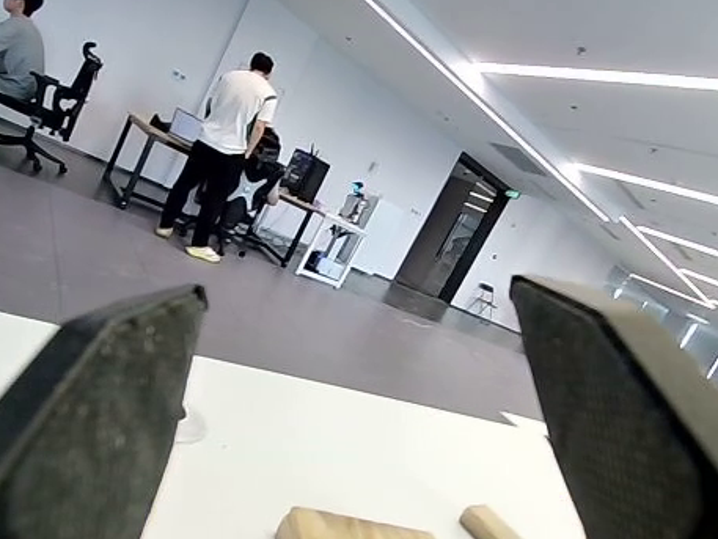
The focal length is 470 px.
Please report the distance between the lens and the spot at pixel 426,498. Tell me briefly.
Answer:
Its depth is about 50.1 cm.
please estimate depth for the spot at pixel 190,304
Tell me briefly.
Answer:
Its depth is about 9.0 cm.
Is the spot at pixel 63,475 more remote from the camera than the spot at pixel 310,525?
Answer:
no
